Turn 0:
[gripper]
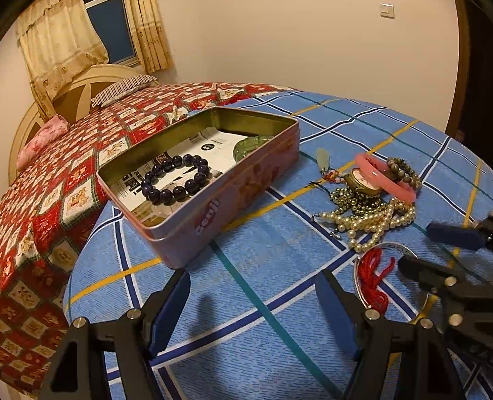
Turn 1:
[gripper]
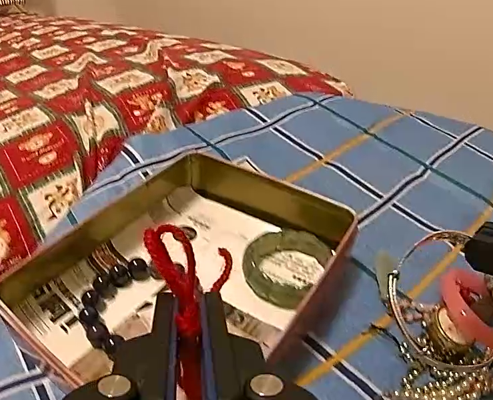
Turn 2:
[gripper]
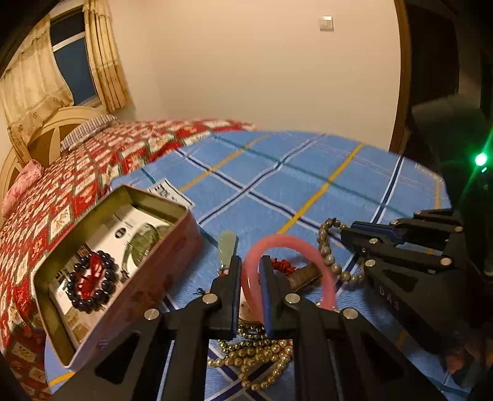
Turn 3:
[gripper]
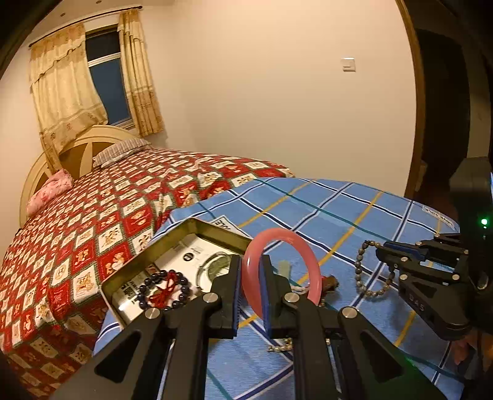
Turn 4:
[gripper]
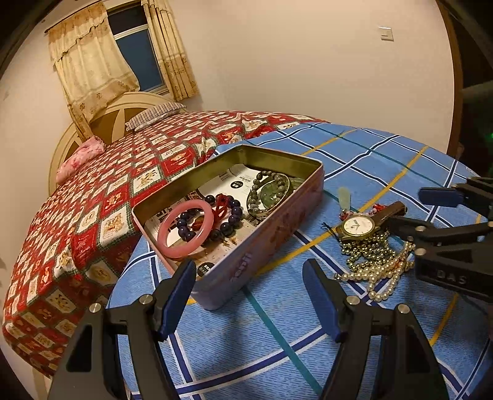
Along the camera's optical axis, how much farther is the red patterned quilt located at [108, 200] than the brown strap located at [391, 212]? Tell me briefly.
by 9.1 inches
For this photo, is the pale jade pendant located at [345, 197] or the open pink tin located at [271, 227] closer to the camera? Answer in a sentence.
The open pink tin is closer to the camera.
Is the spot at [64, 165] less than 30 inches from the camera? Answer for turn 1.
Yep
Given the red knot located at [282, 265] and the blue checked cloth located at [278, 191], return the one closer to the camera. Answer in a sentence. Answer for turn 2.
The red knot is the nearer one.
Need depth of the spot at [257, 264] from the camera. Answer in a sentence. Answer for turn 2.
The spot at [257, 264] sits about 4.8 inches away.
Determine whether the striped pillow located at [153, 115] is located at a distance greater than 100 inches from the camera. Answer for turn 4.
Nope
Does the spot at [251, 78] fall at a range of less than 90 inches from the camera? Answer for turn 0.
Yep
